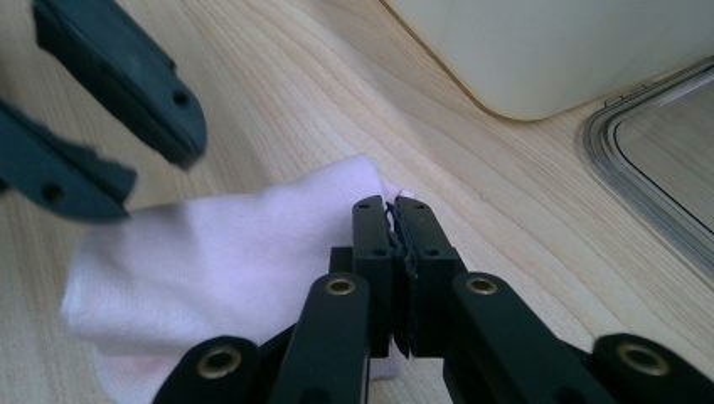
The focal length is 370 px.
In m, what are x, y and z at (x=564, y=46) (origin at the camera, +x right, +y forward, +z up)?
(0.075, 0.131, 0.056)

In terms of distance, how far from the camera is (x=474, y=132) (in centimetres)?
16.6

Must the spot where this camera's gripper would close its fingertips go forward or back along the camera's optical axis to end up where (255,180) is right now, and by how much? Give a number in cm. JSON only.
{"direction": "forward", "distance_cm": 2.8}

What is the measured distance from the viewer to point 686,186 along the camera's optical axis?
0.160 m

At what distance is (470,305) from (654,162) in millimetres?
160

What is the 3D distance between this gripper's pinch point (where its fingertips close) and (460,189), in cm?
5.0

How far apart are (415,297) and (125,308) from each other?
69 mm

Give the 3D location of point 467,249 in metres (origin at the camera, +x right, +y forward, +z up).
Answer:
(0.041, 0.134, -0.018)

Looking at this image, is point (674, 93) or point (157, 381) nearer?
point (157, 381)

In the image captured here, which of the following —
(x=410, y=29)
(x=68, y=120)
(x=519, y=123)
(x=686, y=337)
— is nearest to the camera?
(x=686, y=337)

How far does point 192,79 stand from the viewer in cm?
16.6

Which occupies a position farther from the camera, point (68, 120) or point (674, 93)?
point (674, 93)

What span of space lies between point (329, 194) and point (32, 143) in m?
0.061

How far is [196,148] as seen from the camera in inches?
3.08

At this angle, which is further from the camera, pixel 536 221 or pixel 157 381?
pixel 536 221

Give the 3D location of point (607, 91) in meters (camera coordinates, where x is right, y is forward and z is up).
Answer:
(0.122, 0.177, 0.054)

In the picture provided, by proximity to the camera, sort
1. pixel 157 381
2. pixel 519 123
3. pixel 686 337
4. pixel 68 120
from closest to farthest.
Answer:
1. pixel 157 381
2. pixel 686 337
3. pixel 68 120
4. pixel 519 123

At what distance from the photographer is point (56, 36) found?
7.0 centimetres

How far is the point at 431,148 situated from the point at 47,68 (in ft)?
0.568

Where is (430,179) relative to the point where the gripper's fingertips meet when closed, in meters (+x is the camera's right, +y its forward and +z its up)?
(0.021, 0.037, 0.016)

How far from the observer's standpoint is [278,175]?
143mm

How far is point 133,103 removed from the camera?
0.073 metres

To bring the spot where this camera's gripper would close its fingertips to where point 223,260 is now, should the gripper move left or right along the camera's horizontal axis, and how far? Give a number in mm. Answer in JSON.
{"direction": "left", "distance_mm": 43}

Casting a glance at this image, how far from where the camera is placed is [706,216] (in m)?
0.153

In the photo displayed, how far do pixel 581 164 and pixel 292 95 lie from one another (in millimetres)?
134

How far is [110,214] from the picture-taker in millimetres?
67

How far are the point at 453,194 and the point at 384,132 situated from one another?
0.134ft
